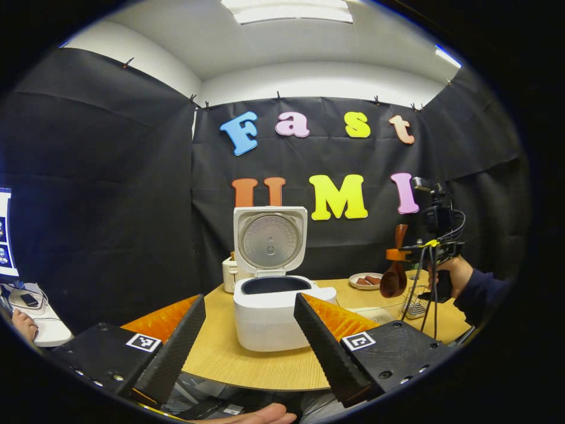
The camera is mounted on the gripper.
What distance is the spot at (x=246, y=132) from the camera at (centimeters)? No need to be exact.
106 centimeters
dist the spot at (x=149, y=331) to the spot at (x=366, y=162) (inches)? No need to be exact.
46 inches
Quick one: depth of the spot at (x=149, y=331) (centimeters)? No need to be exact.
6 centimeters
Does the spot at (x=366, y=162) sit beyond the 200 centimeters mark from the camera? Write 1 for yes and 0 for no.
0
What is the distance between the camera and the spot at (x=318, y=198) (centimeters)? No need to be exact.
101 centimeters
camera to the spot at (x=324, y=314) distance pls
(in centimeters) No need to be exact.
11 centimeters
